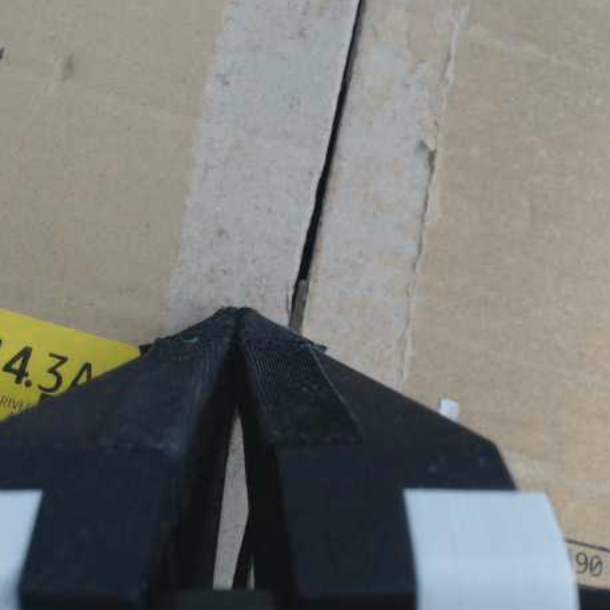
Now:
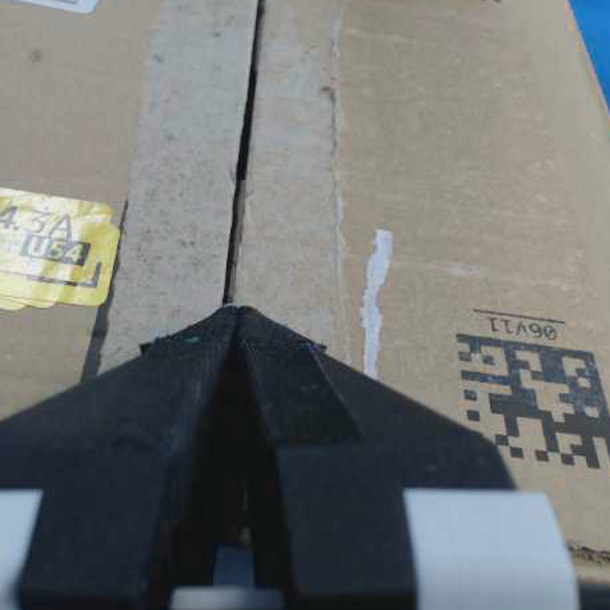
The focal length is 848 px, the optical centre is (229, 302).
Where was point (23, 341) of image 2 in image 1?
out of view
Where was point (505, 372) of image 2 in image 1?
out of view
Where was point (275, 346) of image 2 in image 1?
on the gripper
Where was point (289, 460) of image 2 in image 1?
on the gripper
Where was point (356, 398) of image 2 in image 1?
on the gripper
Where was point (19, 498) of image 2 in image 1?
on the gripper
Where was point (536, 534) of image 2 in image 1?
on the gripper
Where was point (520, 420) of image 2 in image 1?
out of view
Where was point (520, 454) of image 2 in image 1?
out of view
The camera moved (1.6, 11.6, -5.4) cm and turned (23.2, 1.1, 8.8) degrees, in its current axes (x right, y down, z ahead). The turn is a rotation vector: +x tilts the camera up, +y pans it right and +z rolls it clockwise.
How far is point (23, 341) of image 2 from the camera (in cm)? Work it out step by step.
In image 1: out of view, so can't triangulate
Depth ≈ 16.3 cm
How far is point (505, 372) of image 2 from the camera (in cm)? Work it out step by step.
In image 1: out of view, so can't triangulate
Depth ≈ 16.7 cm
